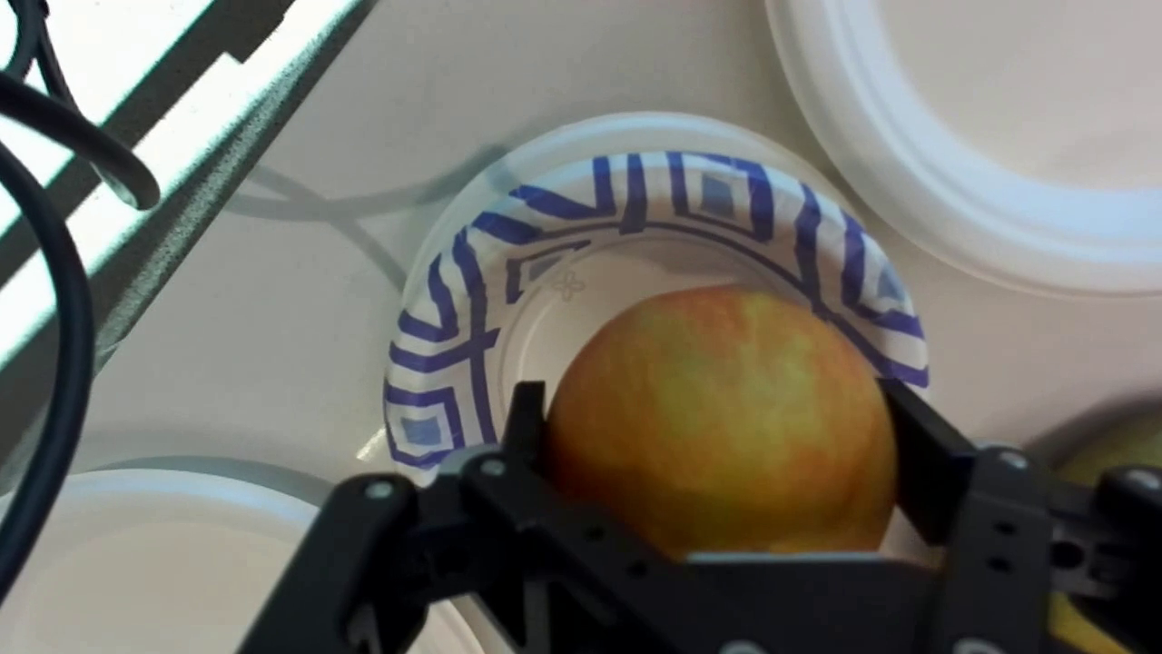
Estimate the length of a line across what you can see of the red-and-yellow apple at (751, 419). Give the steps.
Physical size ≈ 6.9 cm
Opposite edges: (548, 427), (889, 414)
Size in the image = √((889 - 548)² + (427 - 414)²) = 341 px
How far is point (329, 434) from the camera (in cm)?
23.0
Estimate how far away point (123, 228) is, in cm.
20.2
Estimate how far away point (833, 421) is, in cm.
12.3
